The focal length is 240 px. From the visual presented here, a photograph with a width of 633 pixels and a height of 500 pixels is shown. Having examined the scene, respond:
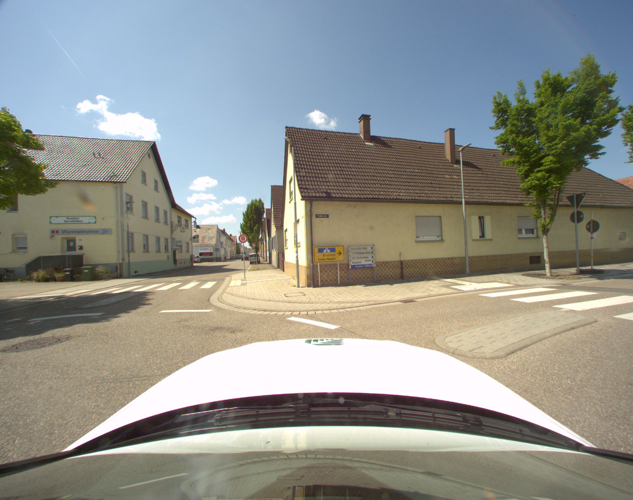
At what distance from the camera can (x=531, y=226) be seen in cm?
1422

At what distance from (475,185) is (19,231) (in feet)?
107

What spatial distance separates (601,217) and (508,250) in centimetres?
884

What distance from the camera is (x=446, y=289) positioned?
8.81 metres

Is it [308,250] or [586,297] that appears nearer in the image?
[586,297]

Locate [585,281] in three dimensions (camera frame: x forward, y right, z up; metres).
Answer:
(9.54, 10.66, -1.30)

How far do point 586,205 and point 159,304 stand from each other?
23.6 m

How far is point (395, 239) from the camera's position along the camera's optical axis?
11.5 metres

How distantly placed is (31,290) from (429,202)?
22304 mm

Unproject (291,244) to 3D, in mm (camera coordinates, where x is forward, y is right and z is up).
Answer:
(14280, -1781, 268)

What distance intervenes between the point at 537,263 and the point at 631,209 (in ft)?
34.6

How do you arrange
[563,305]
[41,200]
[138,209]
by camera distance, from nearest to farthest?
[563,305] < [41,200] < [138,209]

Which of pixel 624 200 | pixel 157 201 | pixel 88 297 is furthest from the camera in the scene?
pixel 157 201

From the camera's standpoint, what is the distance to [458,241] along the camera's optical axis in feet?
41.3

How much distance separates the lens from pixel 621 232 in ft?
54.5

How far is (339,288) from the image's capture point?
32.0 ft

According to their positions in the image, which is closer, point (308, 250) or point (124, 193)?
point (308, 250)

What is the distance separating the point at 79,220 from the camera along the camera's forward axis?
747 inches

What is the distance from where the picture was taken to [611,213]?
53.5 ft

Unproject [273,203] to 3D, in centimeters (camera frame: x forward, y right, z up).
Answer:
(2552, -516, 484)

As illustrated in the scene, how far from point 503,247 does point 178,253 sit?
35.6 meters

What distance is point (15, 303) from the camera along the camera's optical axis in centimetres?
953
